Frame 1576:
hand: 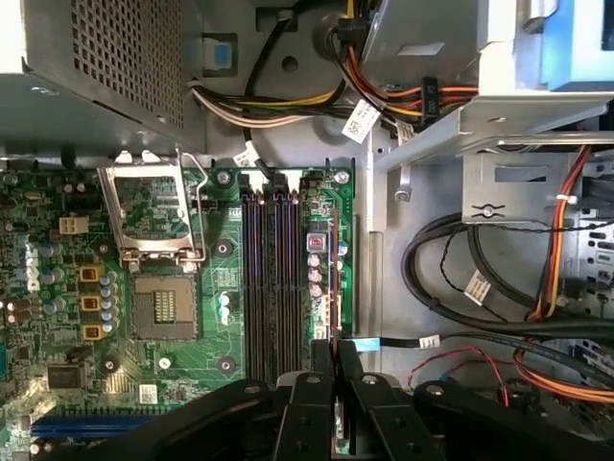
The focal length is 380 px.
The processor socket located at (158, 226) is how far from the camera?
235 mm
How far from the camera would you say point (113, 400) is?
244 mm
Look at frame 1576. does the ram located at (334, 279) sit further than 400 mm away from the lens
no
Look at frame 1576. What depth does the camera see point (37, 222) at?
235 mm
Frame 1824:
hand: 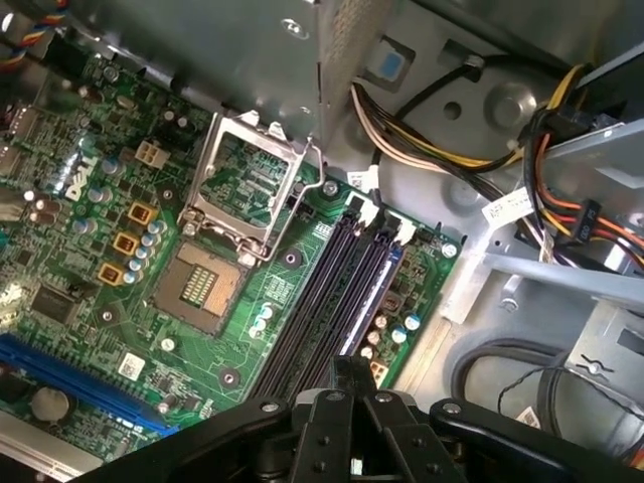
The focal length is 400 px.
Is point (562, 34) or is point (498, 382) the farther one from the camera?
point (498, 382)
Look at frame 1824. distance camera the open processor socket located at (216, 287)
215 mm
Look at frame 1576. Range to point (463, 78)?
209 mm
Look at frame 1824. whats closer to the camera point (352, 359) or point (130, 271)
point (352, 359)
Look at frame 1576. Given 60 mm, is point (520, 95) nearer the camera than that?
no
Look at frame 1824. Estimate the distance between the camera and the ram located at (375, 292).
191 mm
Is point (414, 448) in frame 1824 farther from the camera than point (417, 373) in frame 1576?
no
